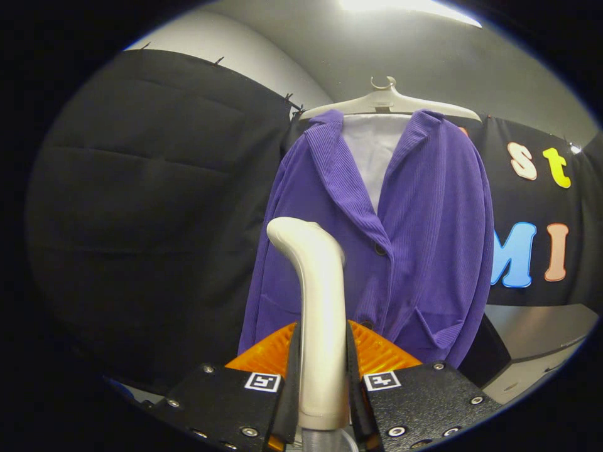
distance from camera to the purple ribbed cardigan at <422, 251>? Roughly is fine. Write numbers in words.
eight inches
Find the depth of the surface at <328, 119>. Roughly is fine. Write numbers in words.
twelve inches
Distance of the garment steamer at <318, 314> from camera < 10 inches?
yes
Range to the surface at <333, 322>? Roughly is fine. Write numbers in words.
four inches
